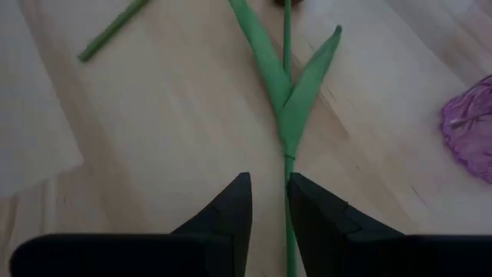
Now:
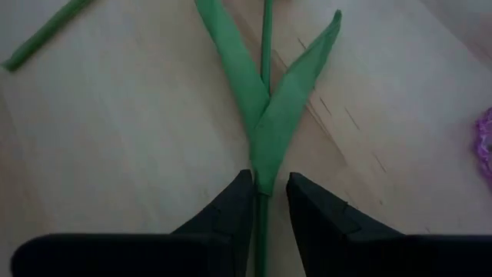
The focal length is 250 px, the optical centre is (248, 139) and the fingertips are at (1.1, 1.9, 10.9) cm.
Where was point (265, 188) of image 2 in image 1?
[290, 152]
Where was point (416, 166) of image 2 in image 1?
[400, 141]
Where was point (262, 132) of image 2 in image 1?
[287, 112]
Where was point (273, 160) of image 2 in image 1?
[296, 132]
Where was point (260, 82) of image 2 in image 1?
[284, 73]
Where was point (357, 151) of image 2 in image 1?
[356, 128]
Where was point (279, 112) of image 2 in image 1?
[299, 98]
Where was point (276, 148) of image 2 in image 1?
[298, 123]
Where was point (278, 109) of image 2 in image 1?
[299, 94]
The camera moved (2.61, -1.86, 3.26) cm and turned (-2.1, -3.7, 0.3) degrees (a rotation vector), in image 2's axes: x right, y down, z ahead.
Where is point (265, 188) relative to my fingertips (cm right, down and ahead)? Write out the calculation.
Same point in image 1: (290, 152)
Lens distortion: small
Without the rotation = (290, 152) rotated by (2.1, 3.7, -0.3) degrees = (307, 143)
Disparity in y = 143 − 188 = -45 px
Pixels from centre = 143 − 139 = 4 px
Depth = (focal length × move down − pixels from centre × move ahead) ÷ disparity = (250 × (-1.86) − 4 × 3.26) ÷ (-45) = (-465 − 13.04) ÷ (-45) = -478.04 ÷ (-45) = 10.6 cm
Right of the camera = (x − centre x) × depth ÷ focal length = (265 − 248) × 10.6 ÷ 250 = 0.7 cm
Down from the camera = (y − centre y) × depth ÷ focal length = (188 − 139) × 10.6 ÷ 250 = 2.1 cm
From the fingertips = (right, down, depth) − fingertips = (0.7, 2.1, 10.6) − (1.1, 1.9, 10.9) = (-0.4, 0.2, -0.3) cm
Between the fingers? yes
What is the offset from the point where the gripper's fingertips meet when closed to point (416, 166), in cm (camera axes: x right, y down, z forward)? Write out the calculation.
Same point in image 1: (400, 141)
Lens distortion: small
Without the rotation = (400, 141) rotated by (2.1, 3.7, -0.3) degrees = (423, 131)
Disparity in y = 131 − 166 = -35 px
Pixels from centre = 131 − 139 = -8 px
Depth = (focal length × move down − pixels from centre × move ahead) ÷ disparity = (250 × (-1.86) − (-8) × 3.26) ÷ (-35) = (-465 − (-26.08)) ÷ (-35) = -438.92 ÷ (-35) = 12.5 cm
Right of the camera = (x − centre x) × depth ÷ focal length = (416 − 248) × 12.5 ÷ 250 = 8.4 cm
Down from the camera = (y − centre y) × depth ÷ focal length = (166 − 139) × 12.5 ÷ 250 = 1.4 cm
From the fingertips = (right, down, depth) − fingertips = (8.4, 1.4, 12.5) − (1.1, 1.9, 10.9) = (7.3, -0.5, 1.6) cm
Between the fingers? no
